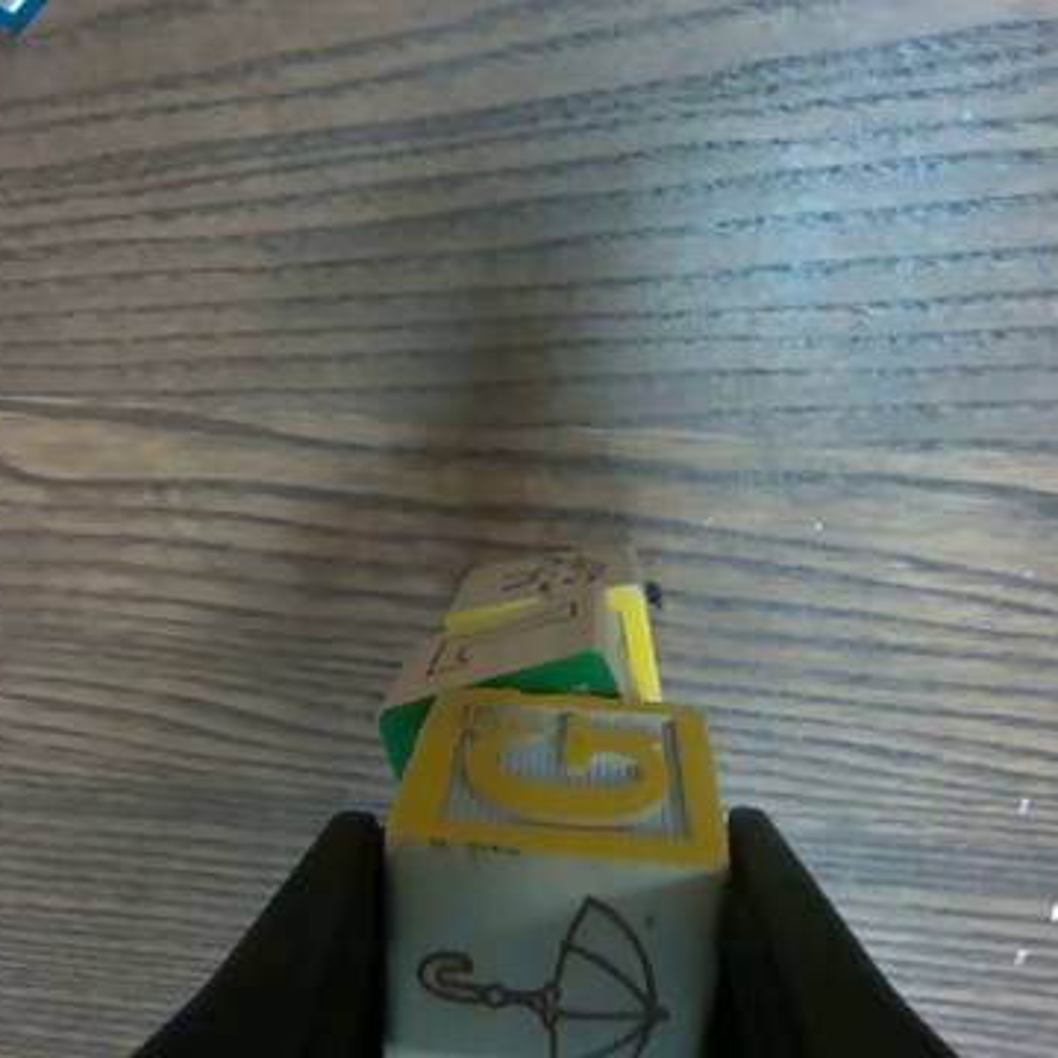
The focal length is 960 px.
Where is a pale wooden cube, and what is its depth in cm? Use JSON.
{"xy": [556, 821], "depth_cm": 8.4}
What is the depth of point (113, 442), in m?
0.173
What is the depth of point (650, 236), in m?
0.160
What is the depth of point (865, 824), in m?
0.176
